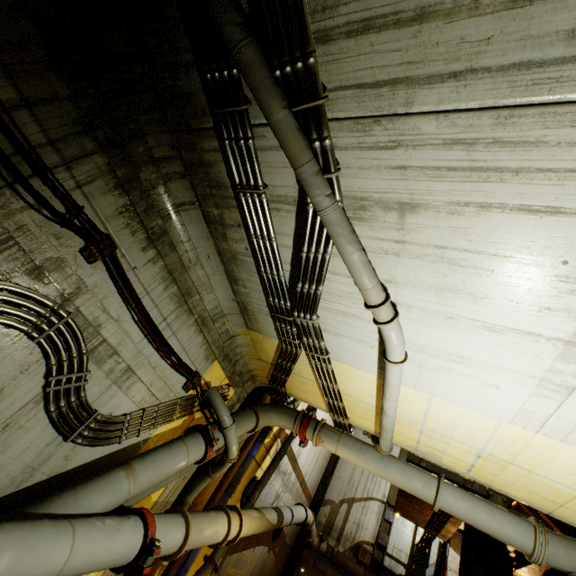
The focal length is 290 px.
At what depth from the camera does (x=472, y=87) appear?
197 centimetres

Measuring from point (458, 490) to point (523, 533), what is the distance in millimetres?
982

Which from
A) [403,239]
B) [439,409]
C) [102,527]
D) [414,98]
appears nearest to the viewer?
[414,98]

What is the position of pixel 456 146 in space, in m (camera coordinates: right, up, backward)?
(1.30, 1.09, -2.22)

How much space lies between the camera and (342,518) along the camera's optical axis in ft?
47.9

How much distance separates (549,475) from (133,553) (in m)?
5.69

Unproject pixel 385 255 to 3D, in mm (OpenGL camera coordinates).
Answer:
(1074, 361, -3168)

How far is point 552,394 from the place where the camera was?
3.22m

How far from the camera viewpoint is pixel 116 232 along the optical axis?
3.73m

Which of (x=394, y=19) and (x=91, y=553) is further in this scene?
(x=91, y=553)

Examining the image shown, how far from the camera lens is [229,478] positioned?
761 cm

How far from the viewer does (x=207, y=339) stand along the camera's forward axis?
5.64 m

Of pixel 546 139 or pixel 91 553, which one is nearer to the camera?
pixel 546 139

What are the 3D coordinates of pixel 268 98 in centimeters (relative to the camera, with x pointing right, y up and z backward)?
(-17, 162, -246)

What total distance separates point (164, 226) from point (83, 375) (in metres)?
2.27

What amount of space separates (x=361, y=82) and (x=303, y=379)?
528 cm

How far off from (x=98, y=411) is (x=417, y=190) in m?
4.74

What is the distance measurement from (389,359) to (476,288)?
146 centimetres

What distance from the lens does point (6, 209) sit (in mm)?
2803

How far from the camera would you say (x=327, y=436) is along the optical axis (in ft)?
21.2

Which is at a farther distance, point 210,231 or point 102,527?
point 210,231

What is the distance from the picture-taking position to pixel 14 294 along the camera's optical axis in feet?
9.71

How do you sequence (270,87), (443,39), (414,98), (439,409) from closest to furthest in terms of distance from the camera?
(443,39) → (414,98) → (270,87) → (439,409)
